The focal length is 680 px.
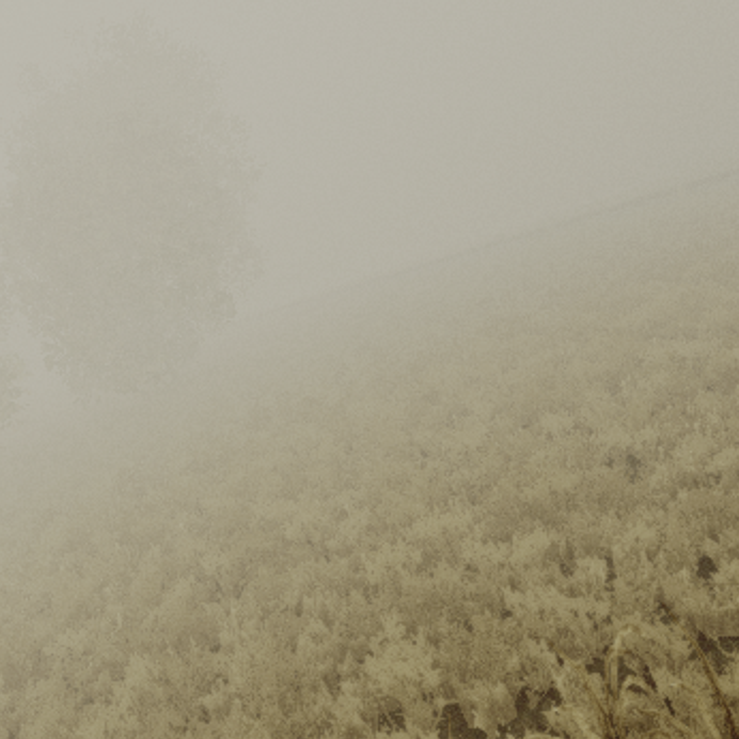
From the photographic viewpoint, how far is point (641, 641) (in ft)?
17.5

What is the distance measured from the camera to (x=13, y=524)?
1534cm

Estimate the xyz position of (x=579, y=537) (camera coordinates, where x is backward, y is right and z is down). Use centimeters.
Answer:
(-740, 211, 170)

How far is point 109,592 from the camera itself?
9467 mm

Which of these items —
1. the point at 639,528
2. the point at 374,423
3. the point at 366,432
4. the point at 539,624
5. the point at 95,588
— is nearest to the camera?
the point at 539,624

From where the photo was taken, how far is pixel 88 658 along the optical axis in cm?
780

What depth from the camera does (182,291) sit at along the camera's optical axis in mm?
26657

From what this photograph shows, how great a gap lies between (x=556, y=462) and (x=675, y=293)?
867 centimetres

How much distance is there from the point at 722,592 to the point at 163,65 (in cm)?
3380

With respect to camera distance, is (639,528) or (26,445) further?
(26,445)

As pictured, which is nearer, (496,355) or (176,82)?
(496,355)

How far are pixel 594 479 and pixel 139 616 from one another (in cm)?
571

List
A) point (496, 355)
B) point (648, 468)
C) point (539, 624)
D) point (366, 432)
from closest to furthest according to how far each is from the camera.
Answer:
point (539, 624)
point (648, 468)
point (366, 432)
point (496, 355)

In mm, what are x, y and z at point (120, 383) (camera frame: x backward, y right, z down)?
(-25206, -9544, 506)

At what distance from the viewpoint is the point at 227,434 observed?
17131 mm

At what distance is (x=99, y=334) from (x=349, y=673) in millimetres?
23592

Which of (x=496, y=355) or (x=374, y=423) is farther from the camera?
(x=496, y=355)
